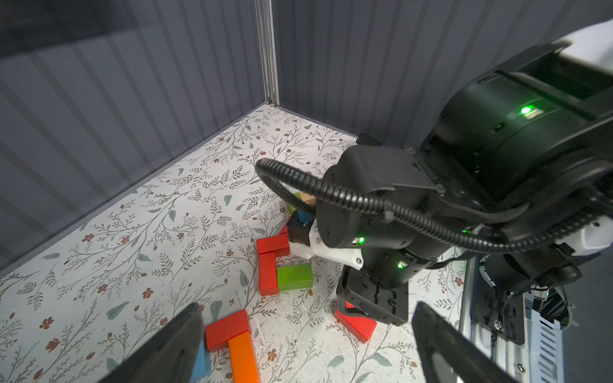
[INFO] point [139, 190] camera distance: 20.3 inches
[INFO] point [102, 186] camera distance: 19.5 inches
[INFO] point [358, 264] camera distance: 7.7 inches
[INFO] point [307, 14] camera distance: 23.9 inches
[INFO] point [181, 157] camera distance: 23.4 inches
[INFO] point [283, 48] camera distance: 28.0 inches
